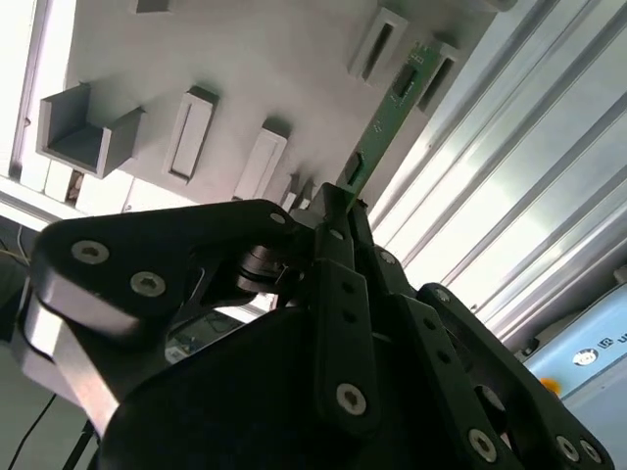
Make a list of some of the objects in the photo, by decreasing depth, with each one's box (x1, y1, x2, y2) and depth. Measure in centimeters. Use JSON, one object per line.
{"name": "gray slotted block", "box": [164, 86, 218, 184], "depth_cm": 23.4}
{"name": "gray slotted block", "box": [37, 84, 143, 179], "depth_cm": 22.7}
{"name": "gray slotted block", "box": [349, 7, 409, 84], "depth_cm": 19.4}

